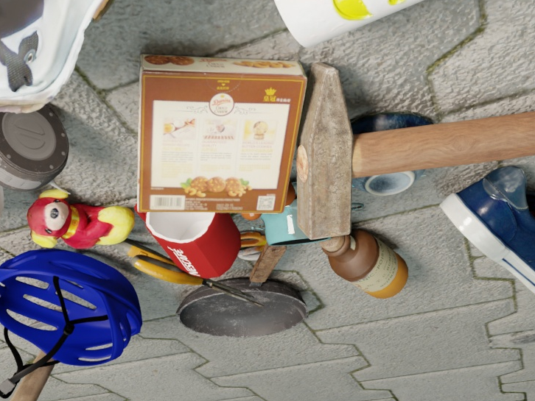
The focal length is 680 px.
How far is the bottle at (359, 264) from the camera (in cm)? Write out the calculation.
Opposite edges: (327, 239), (399, 292)
True size across the line of sight ≈ 11.5 cm
Size in pixels = √((399 - 327)² + (292 - 239)²) = 89 px
Distance = focal length · true size / size in pixels = 680 · 11.5 / 89 = 87.9 cm
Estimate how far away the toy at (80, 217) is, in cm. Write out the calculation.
Opposite edges: (27, 217), (134, 221)
True size across the line of sight ≈ 12.8 cm
Size in pixels = √((134 - 27)² + (221 - 217)²) = 107 px
Distance = focal length · true size / size in pixels = 680 · 12.8 / 107 = 81.3 cm
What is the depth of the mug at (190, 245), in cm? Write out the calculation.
Opposite edges: (147, 230), (239, 231)
True size across the line of sight ≈ 10.7 cm
Size in pixels = √((239 - 147)² + (231 - 230)²) = 92 px
Distance = focal length · true size / size in pixels = 680 · 10.7 / 92 = 79.1 cm
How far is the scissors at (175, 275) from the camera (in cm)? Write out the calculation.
Opposite edges: (123, 241), (259, 306)
True size across the line of sight ≈ 19.7 cm
Size in pixels = √((259 - 123)² + (306 - 241)²) = 151 px
Distance = focal length · true size / size in pixels = 680 · 19.7 / 151 = 88.7 cm
